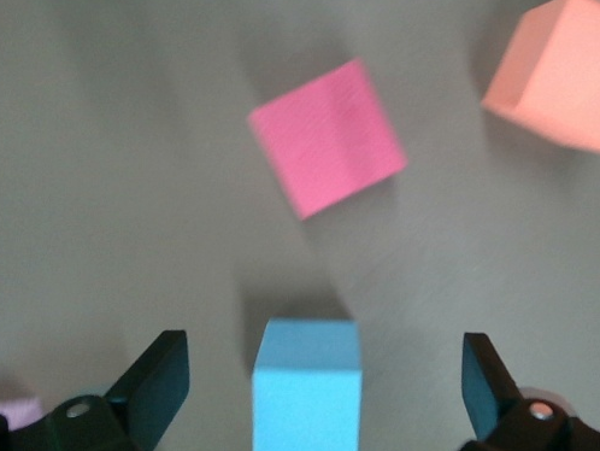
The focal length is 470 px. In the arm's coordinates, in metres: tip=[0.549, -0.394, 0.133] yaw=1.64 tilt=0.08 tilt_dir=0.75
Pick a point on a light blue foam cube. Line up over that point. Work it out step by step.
Light blue foam cube: at (307, 391)
Going straight down, the gripper lands at: (327, 245)
Gap right in the picture: about -0.013 m
Gap up in the picture: about -0.065 m
Picture right, in the arm's axes = (cos(yaw), sin(yaw)) = (cos(1.64), sin(1.64)) = (-0.069, 0.998)
Picture up, in the arm's axes = (-sin(yaw), cos(yaw)) = (-0.998, -0.069)
Move = gap right * picture right + gap up * picture up = -0.013 * (-0.069, 0.998) + (-0.065) * (-0.998, -0.069) = (0.066, -0.008) m
Goal = tip + move = (0.549, -0.394) + (0.066, -0.008) = (0.615, -0.402) m
Distance to move = sqrt(0.066^2 + (-0.008)^2) = 0.066 m
Lined up already (within 0.02 m)? 0.066 >= 0.02, so no
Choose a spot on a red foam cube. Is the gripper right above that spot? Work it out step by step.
Red foam cube: at (327, 136)
Going straight down, the gripper lands at: (327, 245)
Gap right in the picture: about 0.003 m
Gap up in the picture: about 0.073 m
Picture right, in the arm's axes = (cos(yaw), sin(yaw)) = (cos(1.64), sin(1.64)) = (-0.069, 0.998)
Picture up, in the arm's axes = (-sin(yaw), cos(yaw)) = (-0.998, -0.069)
Move = gap right * picture right + gap up * picture up = 0.003 * (-0.069, 0.998) + 0.073 * (-0.998, -0.069) = (-0.073, -0.002) m
Goal = tip + move = (0.549, -0.394) + (-0.073, -0.002) = (0.476, -0.396) m
Distance to move = sqrt((-0.073)^2 + (-0.002)^2) = 0.073 m
Lined up (within 0.02 m)? 0.073 >= 0.02, so no
